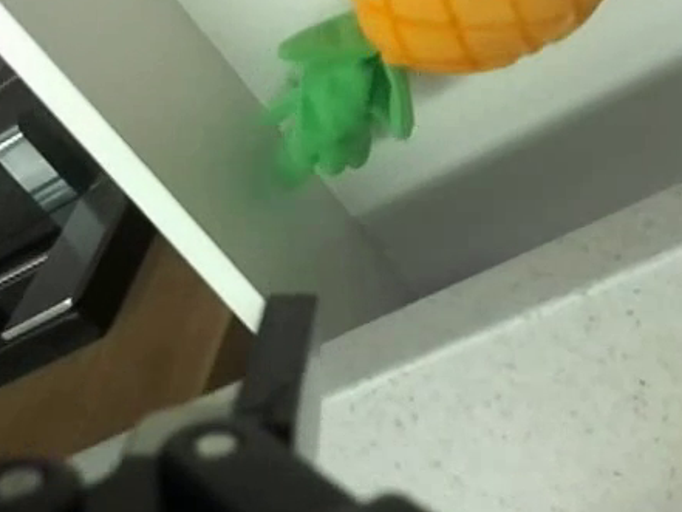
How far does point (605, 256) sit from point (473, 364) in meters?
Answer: 0.048
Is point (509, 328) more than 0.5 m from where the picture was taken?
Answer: no
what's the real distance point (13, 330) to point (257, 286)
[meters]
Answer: 0.179
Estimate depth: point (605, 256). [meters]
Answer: 0.304
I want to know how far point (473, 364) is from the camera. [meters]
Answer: 0.318
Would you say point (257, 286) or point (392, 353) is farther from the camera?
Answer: point (257, 286)
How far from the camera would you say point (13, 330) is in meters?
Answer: 0.537
